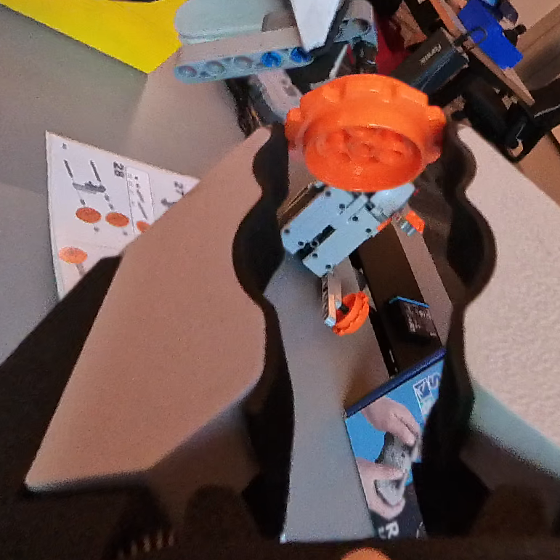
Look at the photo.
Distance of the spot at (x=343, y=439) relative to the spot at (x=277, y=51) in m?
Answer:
0.341 metres
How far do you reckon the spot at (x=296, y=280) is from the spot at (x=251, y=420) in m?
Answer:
0.427 metres
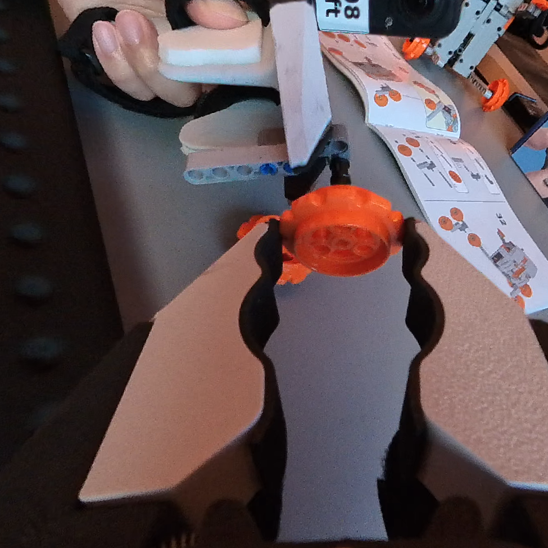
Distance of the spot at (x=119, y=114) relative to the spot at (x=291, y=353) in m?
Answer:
0.150 metres
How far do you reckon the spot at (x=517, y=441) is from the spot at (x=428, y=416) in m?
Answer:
0.014 metres
